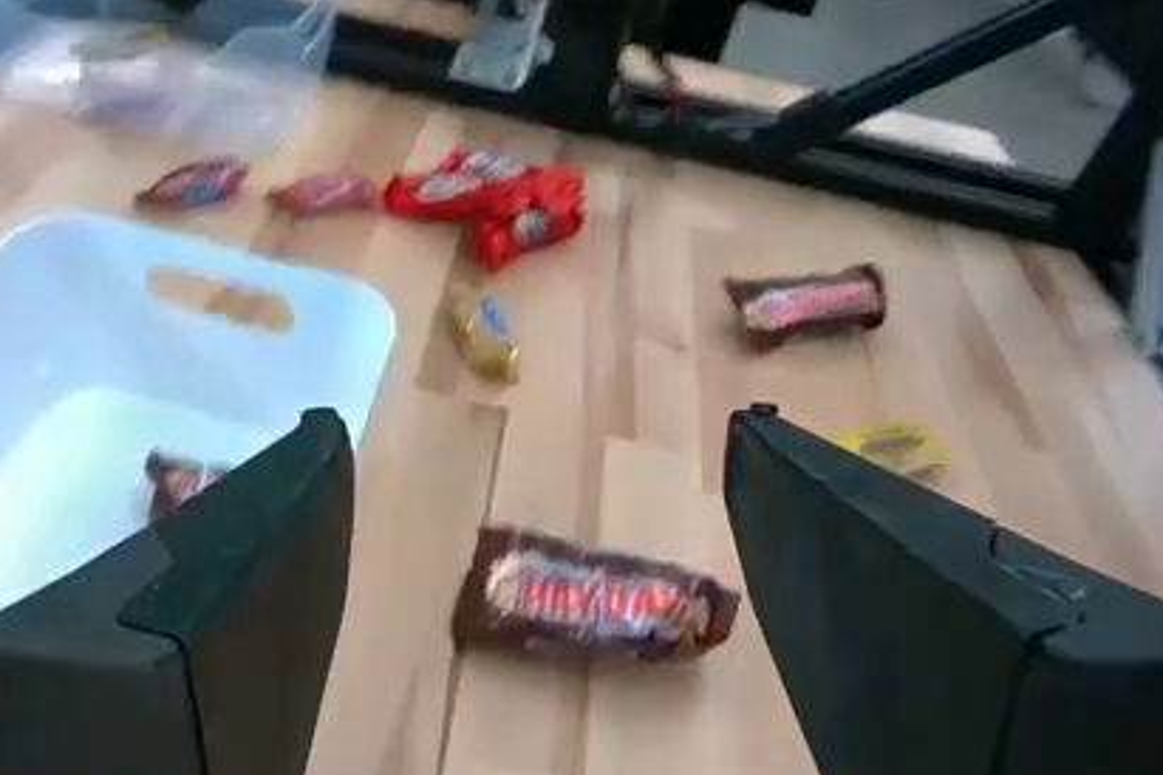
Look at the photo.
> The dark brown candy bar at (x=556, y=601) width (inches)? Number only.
1.4
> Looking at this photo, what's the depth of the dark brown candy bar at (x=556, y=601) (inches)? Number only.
11.9
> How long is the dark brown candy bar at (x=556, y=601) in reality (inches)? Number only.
3.5
